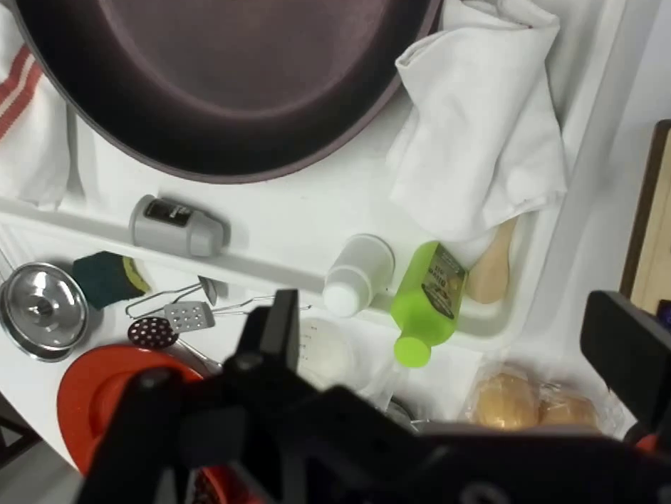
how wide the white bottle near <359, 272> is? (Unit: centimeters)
4.4 centimeters.
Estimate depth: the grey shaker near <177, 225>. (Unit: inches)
16.9 inches.
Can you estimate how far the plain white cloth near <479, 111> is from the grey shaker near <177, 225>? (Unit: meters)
0.256 meters.
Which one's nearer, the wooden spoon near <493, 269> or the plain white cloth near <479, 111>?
The plain white cloth.
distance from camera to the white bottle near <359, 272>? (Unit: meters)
0.378 meters.
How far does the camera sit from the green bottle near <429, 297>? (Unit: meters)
0.345 meters.
